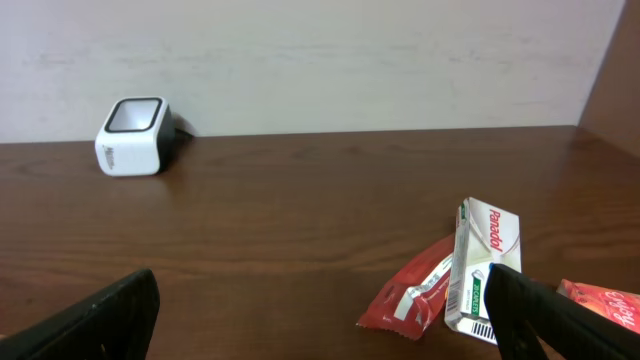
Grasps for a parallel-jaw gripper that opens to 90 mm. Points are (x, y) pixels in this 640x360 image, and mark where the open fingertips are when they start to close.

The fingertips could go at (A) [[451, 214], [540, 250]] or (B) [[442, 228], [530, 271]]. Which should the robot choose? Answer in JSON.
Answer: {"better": "B", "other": "off_balance"}

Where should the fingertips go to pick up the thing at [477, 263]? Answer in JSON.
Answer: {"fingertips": [[439, 231], [529, 281]]}

